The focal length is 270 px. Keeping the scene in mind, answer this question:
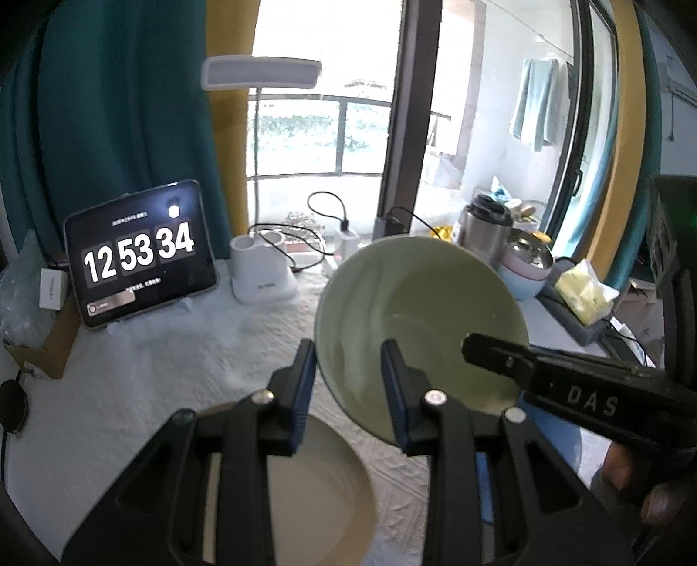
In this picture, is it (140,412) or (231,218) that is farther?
(231,218)

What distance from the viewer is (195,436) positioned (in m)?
0.061

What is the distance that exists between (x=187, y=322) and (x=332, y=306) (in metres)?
0.296

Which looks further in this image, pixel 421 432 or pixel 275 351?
pixel 275 351

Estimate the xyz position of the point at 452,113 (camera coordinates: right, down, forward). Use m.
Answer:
(0.876, -1.394, 1.777)

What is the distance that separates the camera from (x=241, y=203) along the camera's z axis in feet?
1.327

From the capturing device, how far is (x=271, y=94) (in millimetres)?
1422

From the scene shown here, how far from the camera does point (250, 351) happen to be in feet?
1.020

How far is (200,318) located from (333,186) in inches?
68.50

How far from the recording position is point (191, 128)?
28.1 centimetres

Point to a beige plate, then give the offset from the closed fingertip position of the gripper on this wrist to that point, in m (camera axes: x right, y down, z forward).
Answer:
(314, 488), offset (-0.029, 0.149, 0.053)

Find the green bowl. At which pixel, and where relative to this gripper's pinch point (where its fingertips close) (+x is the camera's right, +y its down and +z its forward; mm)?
[418, 322], offset (49, -7, 45)

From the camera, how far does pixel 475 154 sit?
6.676 feet

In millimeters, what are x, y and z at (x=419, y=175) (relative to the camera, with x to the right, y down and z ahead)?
(168, -245, 569)

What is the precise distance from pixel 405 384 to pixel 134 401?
1.028ft

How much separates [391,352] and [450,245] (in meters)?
0.086

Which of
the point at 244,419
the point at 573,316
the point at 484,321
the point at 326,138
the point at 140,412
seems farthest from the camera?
the point at 326,138

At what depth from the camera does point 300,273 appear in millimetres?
459

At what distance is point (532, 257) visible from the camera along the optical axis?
420 mm
